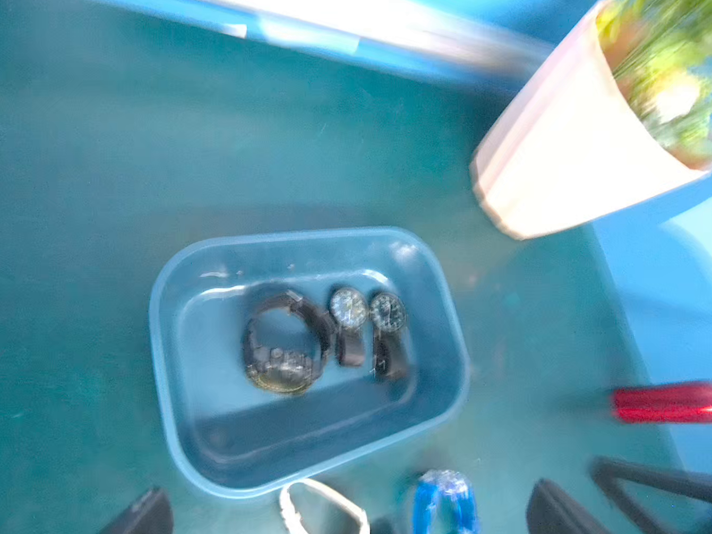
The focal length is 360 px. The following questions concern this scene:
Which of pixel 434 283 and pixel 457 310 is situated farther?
pixel 457 310

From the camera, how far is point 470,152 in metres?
0.50

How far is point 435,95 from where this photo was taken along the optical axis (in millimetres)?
506

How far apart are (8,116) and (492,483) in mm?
524

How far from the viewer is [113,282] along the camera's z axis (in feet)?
0.87

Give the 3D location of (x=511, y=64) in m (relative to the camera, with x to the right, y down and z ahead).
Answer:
(0.206, -0.253, 0.486)

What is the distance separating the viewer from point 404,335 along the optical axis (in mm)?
362

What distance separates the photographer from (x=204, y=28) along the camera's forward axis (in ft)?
1.21

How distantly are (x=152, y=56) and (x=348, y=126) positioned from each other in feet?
0.66

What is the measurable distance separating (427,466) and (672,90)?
44.3cm

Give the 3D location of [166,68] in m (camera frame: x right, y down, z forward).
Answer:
(-0.179, -0.175, 0.337)

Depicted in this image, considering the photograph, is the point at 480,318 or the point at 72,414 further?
the point at 480,318

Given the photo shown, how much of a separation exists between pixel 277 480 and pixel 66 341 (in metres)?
0.17

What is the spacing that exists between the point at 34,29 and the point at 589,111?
19.38 inches

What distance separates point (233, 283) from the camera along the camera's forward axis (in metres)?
0.30

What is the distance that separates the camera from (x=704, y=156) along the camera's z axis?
0.40 m

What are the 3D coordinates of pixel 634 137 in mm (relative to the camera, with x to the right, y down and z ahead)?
(253, -110, 331)

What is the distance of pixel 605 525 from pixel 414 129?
50.6cm

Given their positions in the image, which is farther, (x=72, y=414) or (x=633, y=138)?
(x=633, y=138)

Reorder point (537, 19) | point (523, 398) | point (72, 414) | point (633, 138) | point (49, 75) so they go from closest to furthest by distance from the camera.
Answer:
1. point (72, 414)
2. point (49, 75)
3. point (633, 138)
4. point (523, 398)
5. point (537, 19)

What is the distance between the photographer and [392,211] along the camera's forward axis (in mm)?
409

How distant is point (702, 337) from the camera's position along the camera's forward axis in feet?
1.65

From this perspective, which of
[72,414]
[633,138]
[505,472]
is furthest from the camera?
[505,472]
